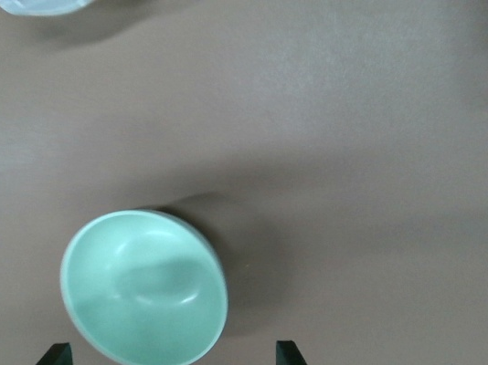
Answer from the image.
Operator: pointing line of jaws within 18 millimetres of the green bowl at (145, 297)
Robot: Nope
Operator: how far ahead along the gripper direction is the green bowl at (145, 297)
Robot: 155 millimetres
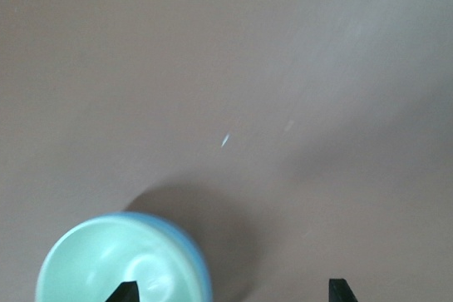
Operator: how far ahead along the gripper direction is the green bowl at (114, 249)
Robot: 98 millimetres
